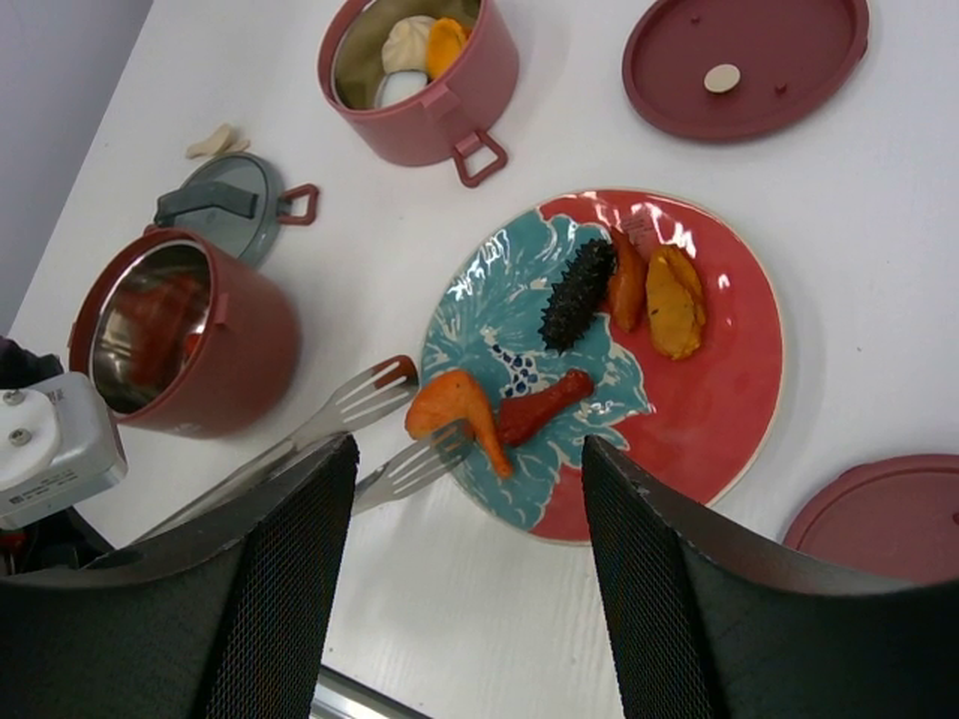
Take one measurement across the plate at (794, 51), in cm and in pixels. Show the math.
Actual size ≈ 13.9 cm
Opposite edges: (622, 70), (853, 70)
Size in the image = 853 - 622 = 231 px
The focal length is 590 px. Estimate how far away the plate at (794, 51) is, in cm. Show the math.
Depth = focal length × actual size / size in the image = 590 × 13.9 / 231 = 35.5 cm
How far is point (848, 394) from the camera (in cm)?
30.2
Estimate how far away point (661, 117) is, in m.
0.381
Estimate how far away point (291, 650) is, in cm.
9.7
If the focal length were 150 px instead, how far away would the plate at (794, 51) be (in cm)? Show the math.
Depth = focal length × actual size / size in the image = 150 × 13.9 / 231 = 9.0 cm
